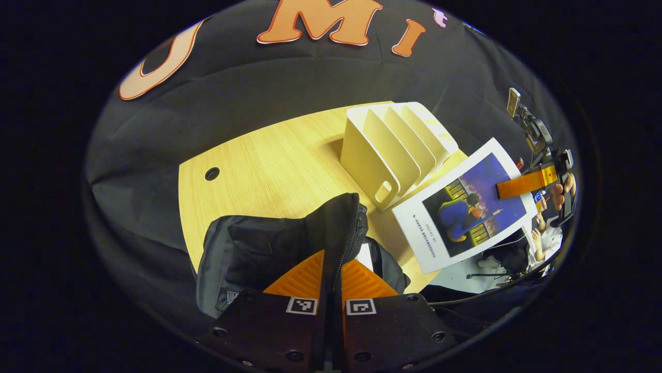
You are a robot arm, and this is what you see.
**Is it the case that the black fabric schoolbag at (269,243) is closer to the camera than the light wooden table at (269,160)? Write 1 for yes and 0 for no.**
1

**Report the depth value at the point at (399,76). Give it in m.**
I'd estimate 0.572 metres.

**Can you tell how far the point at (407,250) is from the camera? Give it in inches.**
Its depth is about 14.9 inches.

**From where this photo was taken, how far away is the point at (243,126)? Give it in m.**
It's roughly 0.507 metres from the lens.

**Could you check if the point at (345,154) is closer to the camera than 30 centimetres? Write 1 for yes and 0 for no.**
0

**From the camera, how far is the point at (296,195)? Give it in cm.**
43.8 centimetres or so.

